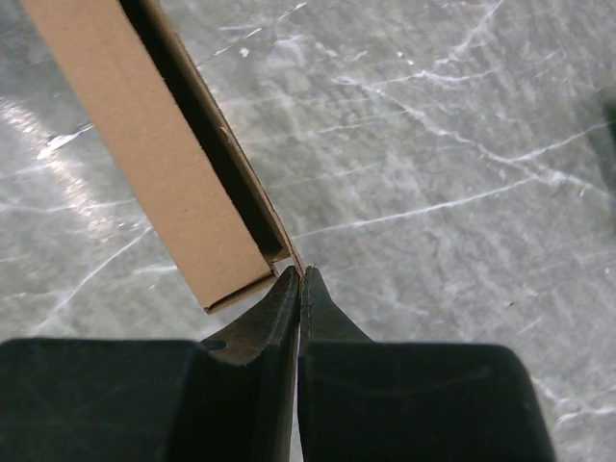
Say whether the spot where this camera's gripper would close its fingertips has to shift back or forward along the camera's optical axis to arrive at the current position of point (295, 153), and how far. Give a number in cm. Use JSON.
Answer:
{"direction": "forward", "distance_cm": 13.3}

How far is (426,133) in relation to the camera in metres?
0.30

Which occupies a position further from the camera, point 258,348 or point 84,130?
point 84,130

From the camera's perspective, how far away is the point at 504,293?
0.32 m

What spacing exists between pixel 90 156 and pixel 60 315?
0.356ft

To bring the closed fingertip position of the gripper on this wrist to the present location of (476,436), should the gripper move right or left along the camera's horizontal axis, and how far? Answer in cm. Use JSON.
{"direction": "right", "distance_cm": 1.8}

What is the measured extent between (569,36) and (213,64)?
0.31 meters

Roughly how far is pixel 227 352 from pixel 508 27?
364 mm

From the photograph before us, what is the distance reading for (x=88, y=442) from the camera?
29mm

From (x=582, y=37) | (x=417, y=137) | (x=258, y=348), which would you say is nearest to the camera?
(x=258, y=348)

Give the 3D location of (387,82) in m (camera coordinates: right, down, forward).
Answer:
(0.057, -0.115, 0.296)

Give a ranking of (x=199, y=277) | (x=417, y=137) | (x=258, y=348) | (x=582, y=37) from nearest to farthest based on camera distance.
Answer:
(x=258, y=348)
(x=199, y=277)
(x=417, y=137)
(x=582, y=37)

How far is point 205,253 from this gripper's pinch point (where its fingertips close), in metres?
0.04

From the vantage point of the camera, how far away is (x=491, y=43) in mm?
315

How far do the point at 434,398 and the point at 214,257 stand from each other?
119mm

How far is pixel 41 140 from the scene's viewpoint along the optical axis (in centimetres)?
24.7

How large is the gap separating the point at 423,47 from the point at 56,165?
284 millimetres

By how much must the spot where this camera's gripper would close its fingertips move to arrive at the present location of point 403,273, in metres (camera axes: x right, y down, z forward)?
(0.076, 0.017, 0.153)

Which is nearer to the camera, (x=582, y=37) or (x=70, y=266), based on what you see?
(x=70, y=266)

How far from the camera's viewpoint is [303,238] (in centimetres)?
28.4

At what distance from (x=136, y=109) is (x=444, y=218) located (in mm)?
246

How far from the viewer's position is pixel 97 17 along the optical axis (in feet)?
0.42

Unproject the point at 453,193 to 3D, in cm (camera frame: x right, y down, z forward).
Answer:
(11.4, -2.9, 31.0)

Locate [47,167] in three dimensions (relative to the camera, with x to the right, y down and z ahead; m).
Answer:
(-0.177, -0.040, 0.248)

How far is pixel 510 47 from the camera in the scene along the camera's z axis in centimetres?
31.9

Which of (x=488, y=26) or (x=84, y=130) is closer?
(x=84, y=130)

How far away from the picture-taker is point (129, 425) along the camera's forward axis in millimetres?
30
